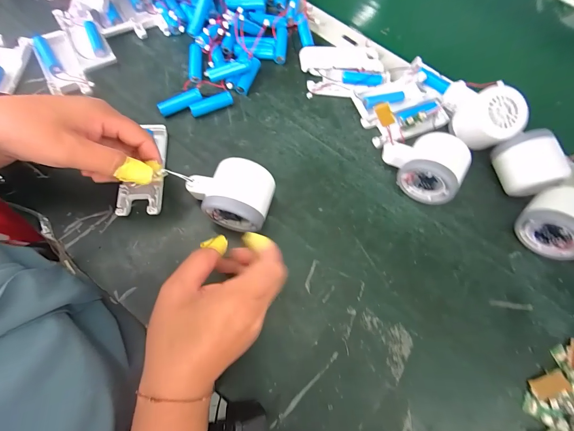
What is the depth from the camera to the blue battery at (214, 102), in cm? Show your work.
Edge pixels: (190, 111), (232, 96)
Actual span across the line of sight ~ 5.3 cm
Span in the image = sqrt((232 - 190)**2 + (111 - 96)**2) = 45 px
Focal length ~ 290 px
Depth = focal length * actual span / span in the image = 290 * 5.3 / 45 = 34.2 cm
